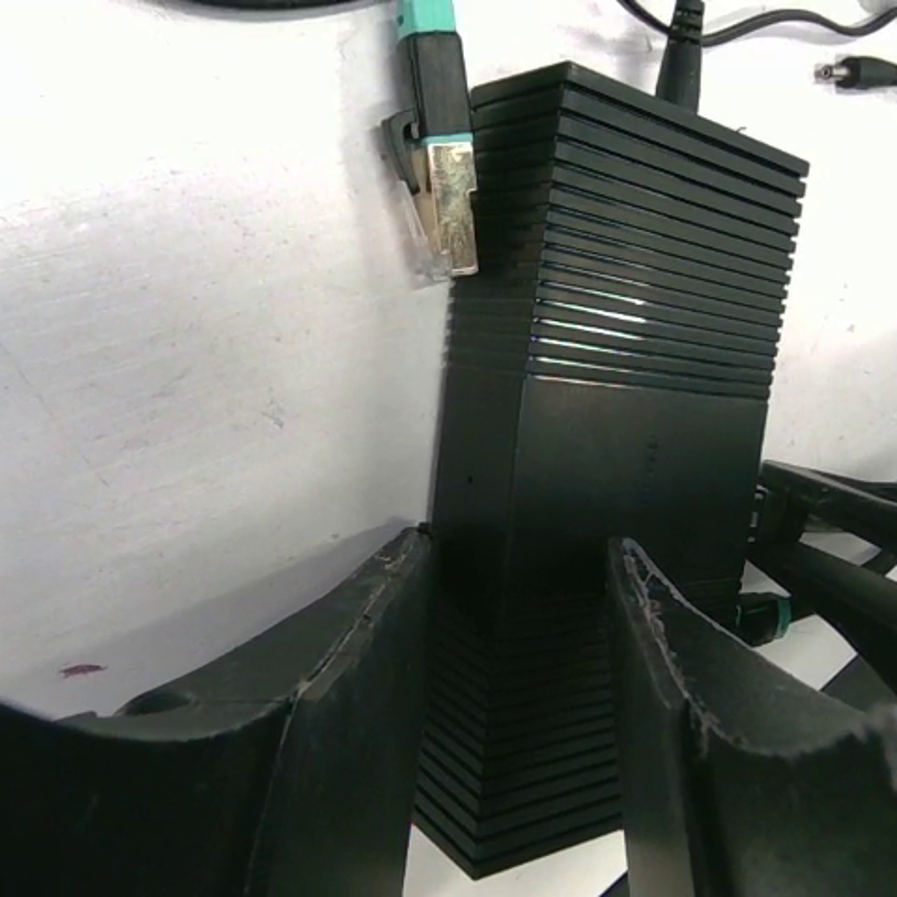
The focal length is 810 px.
Q1. If a conveyor moved the plug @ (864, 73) sideways until it reached the gripper, would it carry the plug left or right in the camera image?
A1. left

Q2. Measuring sideways from the plug, which edge of the frame, left or right, could a ruler reach in the shortest distance?
A2. right

